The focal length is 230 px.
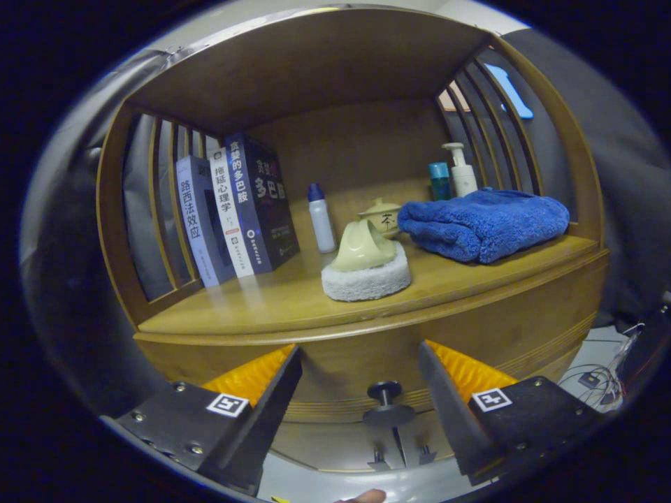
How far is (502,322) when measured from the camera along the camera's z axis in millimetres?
129

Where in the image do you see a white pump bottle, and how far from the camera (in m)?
[463,171], 0.356 m

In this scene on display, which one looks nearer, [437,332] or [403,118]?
[437,332]

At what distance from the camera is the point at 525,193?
0.214 meters

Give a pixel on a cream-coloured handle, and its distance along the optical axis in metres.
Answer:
(361, 250), 0.176 metres

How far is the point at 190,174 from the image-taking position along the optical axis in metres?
0.298

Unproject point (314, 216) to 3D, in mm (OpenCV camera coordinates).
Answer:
(-37, -68, 386)

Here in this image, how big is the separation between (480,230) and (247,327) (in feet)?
0.678

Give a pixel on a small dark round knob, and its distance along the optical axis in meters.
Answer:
[384,391], 0.133 meters

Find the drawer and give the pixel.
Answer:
[341, 380]

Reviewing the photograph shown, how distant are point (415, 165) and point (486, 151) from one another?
6.65 inches

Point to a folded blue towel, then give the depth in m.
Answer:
(484, 223), 0.155 m

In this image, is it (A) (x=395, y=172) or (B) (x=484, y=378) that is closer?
(B) (x=484, y=378)

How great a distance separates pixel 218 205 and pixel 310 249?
0.221 meters

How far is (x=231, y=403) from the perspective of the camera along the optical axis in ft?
0.204

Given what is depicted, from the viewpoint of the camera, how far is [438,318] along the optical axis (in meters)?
0.132

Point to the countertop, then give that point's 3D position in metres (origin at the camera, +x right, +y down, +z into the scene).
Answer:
(243, 308), at (-0.090, 0.062, 0.203)

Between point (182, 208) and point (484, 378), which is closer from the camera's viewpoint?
point (484, 378)

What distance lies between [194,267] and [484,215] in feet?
1.306

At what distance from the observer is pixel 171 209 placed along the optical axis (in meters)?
0.295

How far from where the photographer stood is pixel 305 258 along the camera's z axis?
39.9 centimetres

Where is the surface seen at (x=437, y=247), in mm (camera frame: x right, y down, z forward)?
(106, -5, 223)

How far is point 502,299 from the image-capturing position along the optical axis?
127 mm
